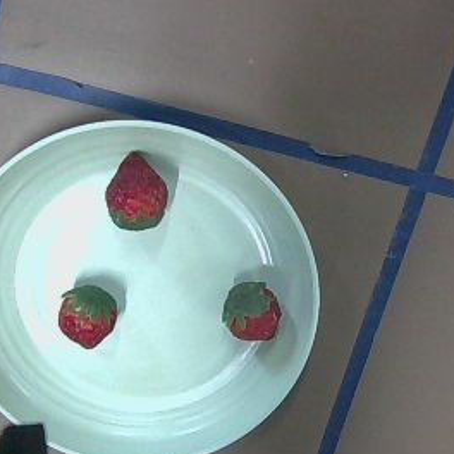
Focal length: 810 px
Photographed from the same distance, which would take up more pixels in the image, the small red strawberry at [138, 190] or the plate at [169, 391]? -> the plate
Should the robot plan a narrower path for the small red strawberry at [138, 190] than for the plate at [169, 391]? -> yes
